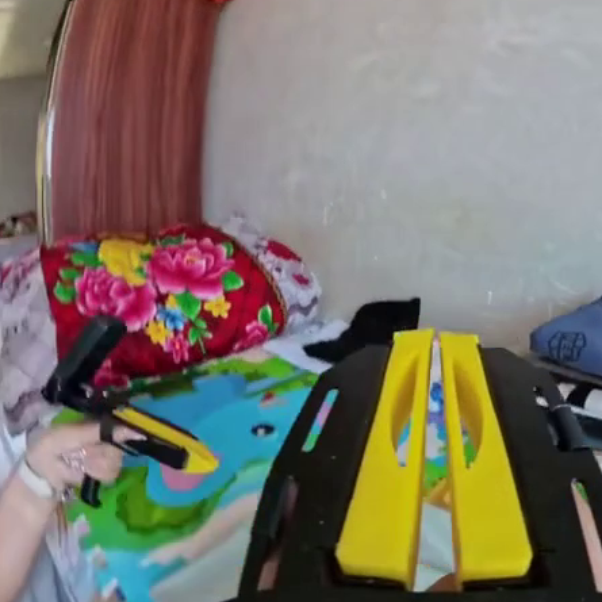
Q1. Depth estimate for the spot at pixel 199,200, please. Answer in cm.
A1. 232.1cm

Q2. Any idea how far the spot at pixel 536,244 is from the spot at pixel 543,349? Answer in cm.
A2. 47.5cm

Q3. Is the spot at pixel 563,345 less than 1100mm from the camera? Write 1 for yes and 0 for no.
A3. 1

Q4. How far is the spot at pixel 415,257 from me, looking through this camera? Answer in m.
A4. 1.351m

